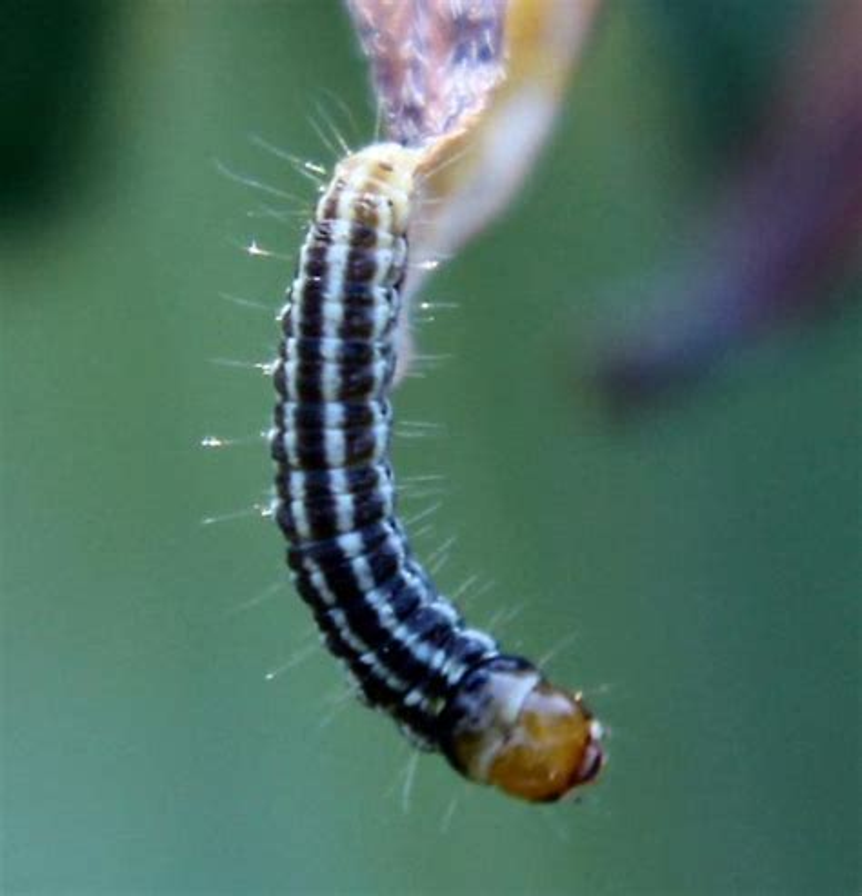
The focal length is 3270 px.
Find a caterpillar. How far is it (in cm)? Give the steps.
Position in the image: (364, 507)
Edges: (337, 169), (473, 780)
Size in the image = sqrt((473 - 337)^2 + (780 - 169)^2) = 626 px
Real size ≈ 1.7 cm
Depth = focal length * real size / size in the image = 3270 * 1.7 / 626 = 8.9 cm
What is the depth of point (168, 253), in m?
0.105
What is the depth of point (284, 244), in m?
0.100
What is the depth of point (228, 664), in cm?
10.2
